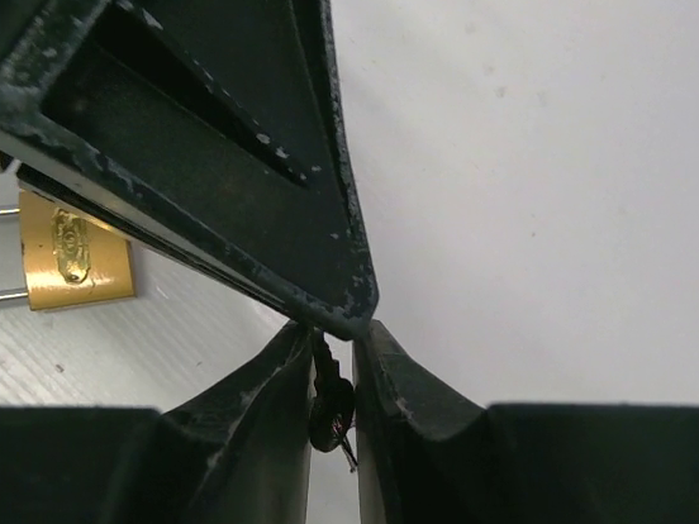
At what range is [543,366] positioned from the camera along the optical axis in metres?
0.297

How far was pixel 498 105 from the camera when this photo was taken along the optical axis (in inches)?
12.65

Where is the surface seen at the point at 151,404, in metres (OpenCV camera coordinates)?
(-0.096, 0.069, 0.238)

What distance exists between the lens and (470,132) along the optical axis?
1.024 ft

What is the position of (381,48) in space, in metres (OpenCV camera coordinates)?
(0.020, -0.131, 0.306)

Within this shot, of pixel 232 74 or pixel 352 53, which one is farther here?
pixel 352 53

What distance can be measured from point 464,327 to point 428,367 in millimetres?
32

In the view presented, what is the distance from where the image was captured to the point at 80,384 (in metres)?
0.231

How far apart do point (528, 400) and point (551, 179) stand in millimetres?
141

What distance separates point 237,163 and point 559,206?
277 millimetres

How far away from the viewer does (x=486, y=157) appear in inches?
12.29

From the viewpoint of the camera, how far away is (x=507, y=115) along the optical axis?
32.2cm

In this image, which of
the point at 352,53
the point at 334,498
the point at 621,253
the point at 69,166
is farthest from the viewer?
the point at 621,253

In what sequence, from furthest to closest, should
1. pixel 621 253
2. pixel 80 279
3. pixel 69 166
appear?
pixel 621 253, pixel 80 279, pixel 69 166

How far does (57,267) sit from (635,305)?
33.4cm

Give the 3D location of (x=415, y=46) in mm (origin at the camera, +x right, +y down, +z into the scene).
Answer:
(42, -136, 313)

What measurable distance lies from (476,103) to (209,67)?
10.37 inches

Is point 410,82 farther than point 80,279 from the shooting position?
Yes

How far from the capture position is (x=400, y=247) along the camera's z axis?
11.27 inches

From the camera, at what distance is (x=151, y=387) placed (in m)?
0.239

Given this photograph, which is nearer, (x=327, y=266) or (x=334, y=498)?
(x=327, y=266)

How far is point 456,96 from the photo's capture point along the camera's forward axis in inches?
12.36
